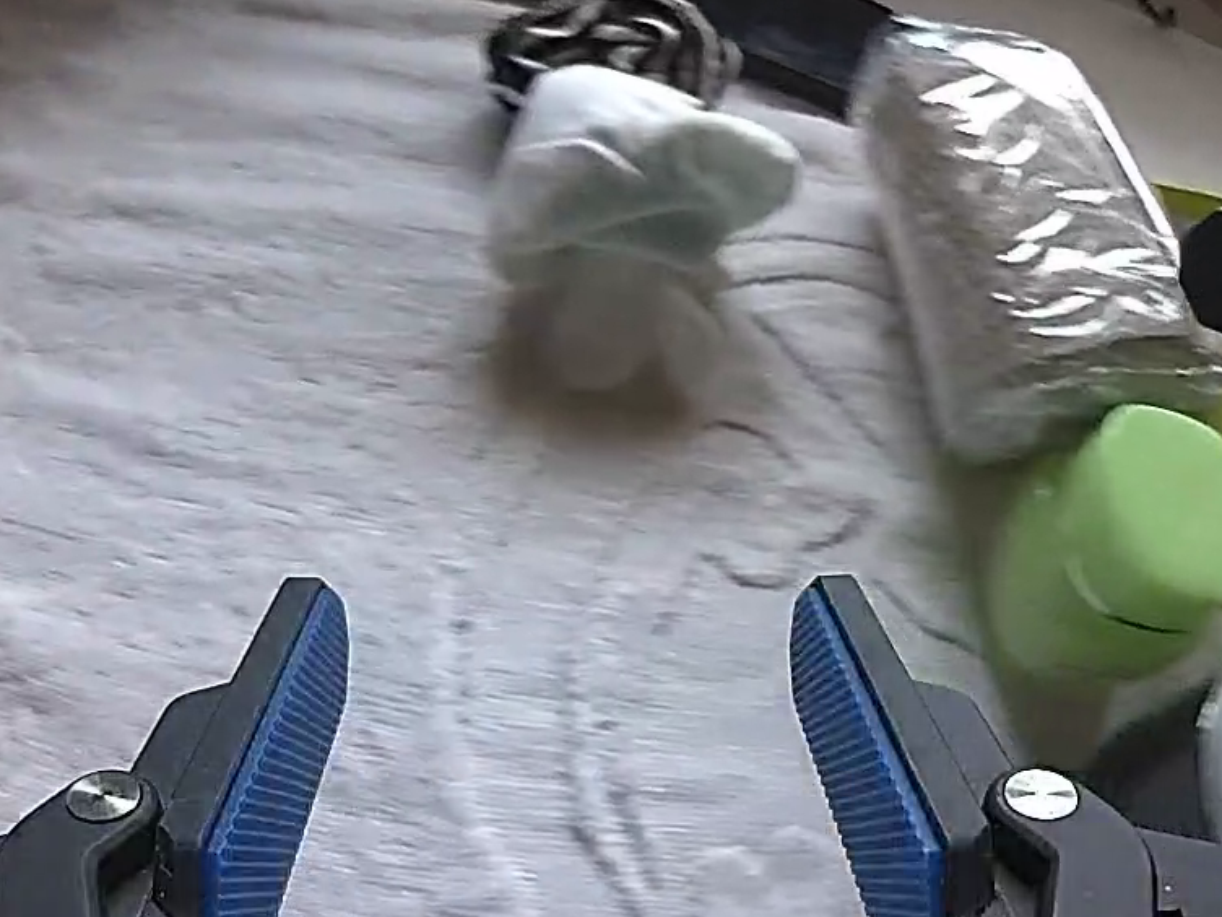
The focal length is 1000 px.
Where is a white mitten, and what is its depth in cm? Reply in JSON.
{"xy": [624, 186], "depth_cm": 23.4}
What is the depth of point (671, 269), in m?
0.24
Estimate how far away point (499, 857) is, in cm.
17.7
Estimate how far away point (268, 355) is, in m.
0.24
